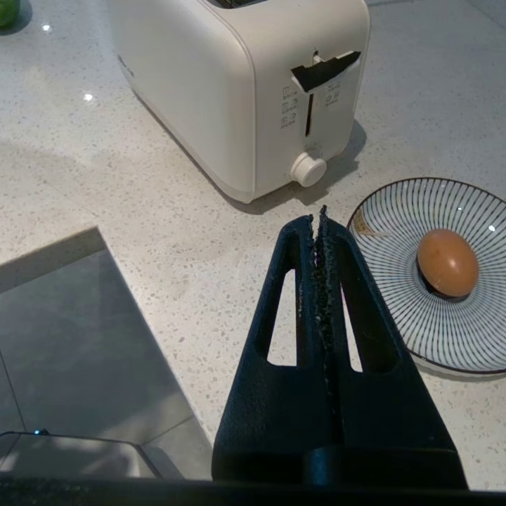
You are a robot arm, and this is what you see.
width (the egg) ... 0.06 meters
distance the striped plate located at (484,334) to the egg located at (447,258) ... 0.07 meters
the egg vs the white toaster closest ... The white toaster
